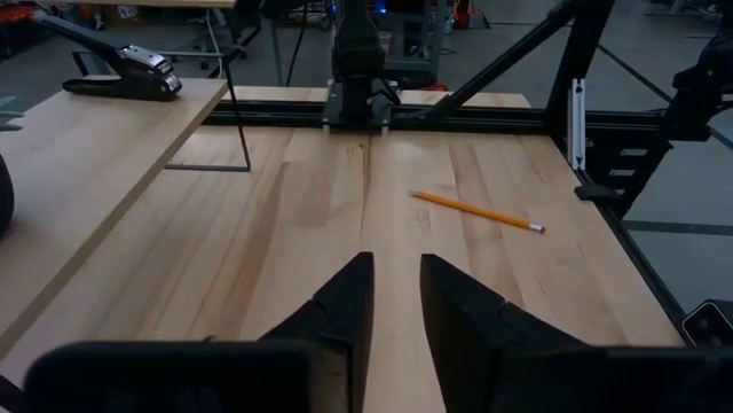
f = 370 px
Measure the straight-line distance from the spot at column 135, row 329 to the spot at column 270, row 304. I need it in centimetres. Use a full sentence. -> A string stretched from the spot at column 135, row 329 to the spot at column 270, row 304 would measure 13.9 cm.
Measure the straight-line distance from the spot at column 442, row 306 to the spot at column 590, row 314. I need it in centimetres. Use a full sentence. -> A string stretched from the spot at column 442, row 306 to the spot at column 590, row 314 would measure 40.1 cm.
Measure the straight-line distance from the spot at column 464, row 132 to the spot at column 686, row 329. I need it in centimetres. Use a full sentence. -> A string stretched from the spot at column 464, row 132 to the spot at column 686, row 329 would measure 45.8 cm.
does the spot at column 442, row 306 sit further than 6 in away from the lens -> No.
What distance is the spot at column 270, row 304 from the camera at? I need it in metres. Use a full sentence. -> Seen from the camera, the spot at column 270, row 304 lies at a depth of 0.412 m.
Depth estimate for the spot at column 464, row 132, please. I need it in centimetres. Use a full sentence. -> The spot at column 464, row 132 sits 71.5 cm from the camera.
